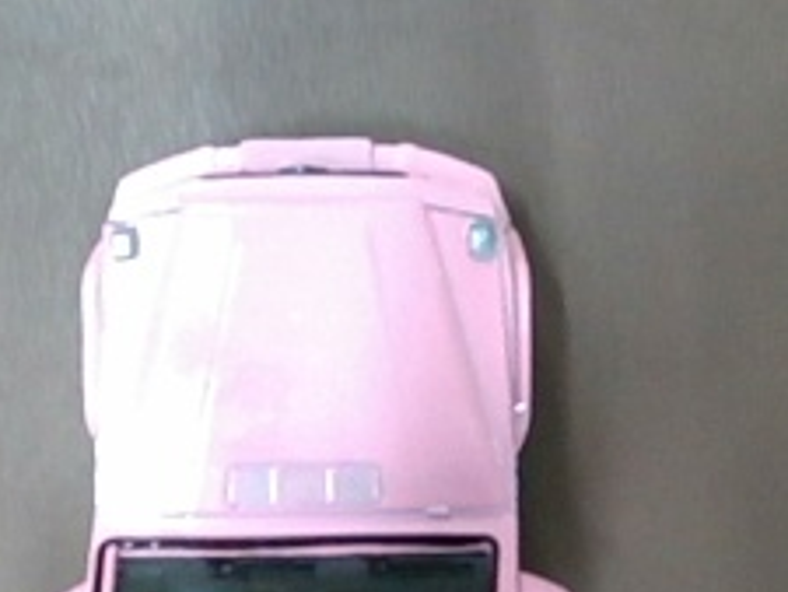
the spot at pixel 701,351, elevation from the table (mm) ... 0
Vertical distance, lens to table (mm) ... 175
